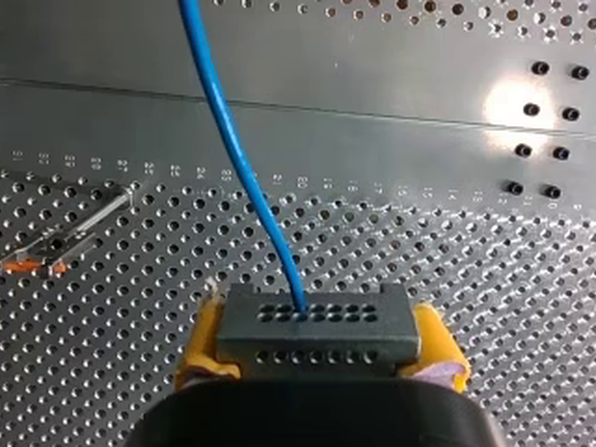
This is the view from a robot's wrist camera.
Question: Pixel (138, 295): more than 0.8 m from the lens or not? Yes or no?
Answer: no

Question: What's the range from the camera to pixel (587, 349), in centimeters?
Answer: 48 cm

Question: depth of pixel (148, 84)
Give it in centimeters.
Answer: 42 cm

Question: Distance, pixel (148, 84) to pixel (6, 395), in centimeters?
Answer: 30 cm

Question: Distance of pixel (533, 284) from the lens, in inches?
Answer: 18 in

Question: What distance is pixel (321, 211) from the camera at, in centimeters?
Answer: 45 cm

